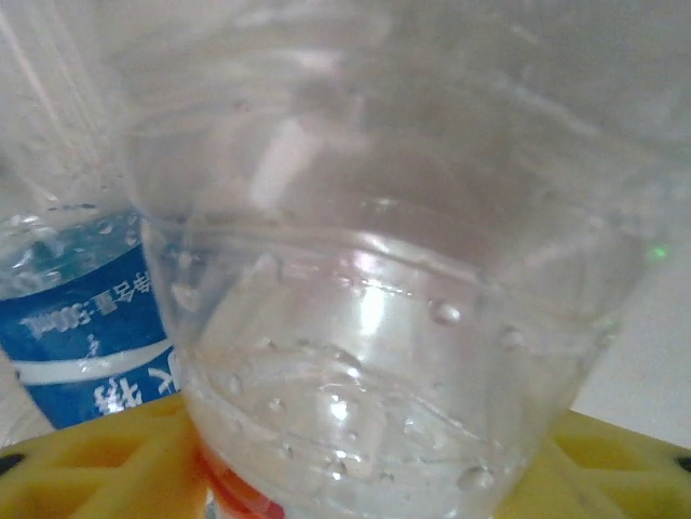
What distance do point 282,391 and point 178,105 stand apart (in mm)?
96

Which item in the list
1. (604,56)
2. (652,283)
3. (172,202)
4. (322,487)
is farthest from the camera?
(172,202)

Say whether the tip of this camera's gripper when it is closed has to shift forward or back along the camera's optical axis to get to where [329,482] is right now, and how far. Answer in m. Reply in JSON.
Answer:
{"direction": "back", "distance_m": 0.032}

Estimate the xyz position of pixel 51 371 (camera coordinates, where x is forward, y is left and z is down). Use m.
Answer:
(0.112, 0.078, 0.030)

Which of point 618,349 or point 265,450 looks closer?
point 265,450

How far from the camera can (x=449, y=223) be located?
105 mm

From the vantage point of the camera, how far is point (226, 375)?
6.8 cm

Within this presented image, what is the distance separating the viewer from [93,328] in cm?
10.8

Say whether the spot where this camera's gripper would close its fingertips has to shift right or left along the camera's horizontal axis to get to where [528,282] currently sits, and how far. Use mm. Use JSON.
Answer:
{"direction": "right", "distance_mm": 46}

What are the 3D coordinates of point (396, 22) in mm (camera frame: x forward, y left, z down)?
(95, -12, -54)

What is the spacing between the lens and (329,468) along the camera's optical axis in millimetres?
62

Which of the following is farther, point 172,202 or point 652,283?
point 172,202

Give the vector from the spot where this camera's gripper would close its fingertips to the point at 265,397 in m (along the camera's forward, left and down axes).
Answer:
(-0.028, 0.013, -0.012)

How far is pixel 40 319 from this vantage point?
0.344ft

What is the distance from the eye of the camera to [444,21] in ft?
0.303

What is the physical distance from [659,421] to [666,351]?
1.13 inches

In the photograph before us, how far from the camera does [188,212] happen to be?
0.128m

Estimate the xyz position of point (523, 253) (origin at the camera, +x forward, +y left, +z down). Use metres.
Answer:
(0.108, -0.046, -0.002)

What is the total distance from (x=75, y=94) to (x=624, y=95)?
15.4cm

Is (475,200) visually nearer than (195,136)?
Yes

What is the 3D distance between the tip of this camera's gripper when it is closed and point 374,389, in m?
0.032

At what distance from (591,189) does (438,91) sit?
0.043 m

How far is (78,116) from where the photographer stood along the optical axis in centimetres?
13.9

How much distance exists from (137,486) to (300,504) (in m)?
0.023

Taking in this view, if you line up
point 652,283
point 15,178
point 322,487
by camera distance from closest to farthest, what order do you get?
point 322,487, point 652,283, point 15,178

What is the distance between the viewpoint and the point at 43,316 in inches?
4.11
